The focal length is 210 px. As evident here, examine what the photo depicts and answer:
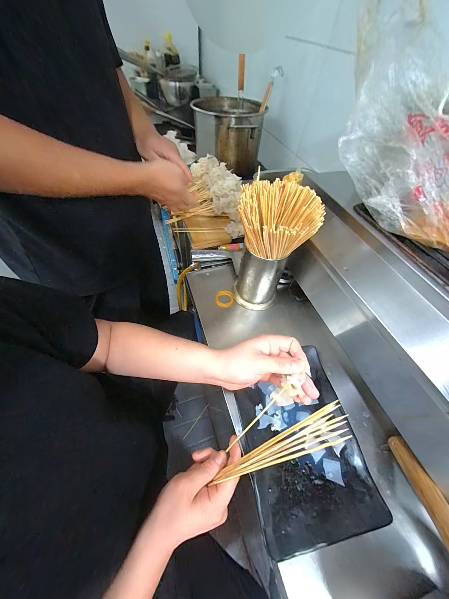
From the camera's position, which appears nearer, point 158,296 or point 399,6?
point 399,6

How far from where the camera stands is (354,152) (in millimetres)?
363

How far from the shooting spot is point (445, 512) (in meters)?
0.261

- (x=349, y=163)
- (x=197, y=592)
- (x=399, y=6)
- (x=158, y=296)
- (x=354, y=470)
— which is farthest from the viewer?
(x=158, y=296)

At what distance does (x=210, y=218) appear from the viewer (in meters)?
0.677

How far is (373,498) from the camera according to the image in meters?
0.315

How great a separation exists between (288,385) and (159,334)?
0.226 metres

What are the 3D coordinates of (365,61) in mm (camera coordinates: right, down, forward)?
(194, -327, 290)

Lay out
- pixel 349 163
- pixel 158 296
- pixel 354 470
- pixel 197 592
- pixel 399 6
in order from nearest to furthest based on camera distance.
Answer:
pixel 399 6 → pixel 354 470 → pixel 349 163 → pixel 197 592 → pixel 158 296

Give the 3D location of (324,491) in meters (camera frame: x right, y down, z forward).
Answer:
(0.152, 0.291, 0.321)

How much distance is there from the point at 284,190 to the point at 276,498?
1.615 feet

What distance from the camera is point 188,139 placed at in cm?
122.0

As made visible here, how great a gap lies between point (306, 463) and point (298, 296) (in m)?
0.346

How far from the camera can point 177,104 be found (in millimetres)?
1382

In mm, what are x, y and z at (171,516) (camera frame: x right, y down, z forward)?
(-64, 262, 255)

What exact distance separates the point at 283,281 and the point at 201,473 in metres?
0.439

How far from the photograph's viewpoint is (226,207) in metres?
0.658

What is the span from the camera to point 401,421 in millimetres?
403

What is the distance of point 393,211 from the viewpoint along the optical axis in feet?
1.064

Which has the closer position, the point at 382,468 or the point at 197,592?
the point at 382,468

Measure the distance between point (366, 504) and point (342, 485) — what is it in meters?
0.034

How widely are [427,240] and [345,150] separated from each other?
20.0cm

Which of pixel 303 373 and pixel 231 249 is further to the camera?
pixel 231 249
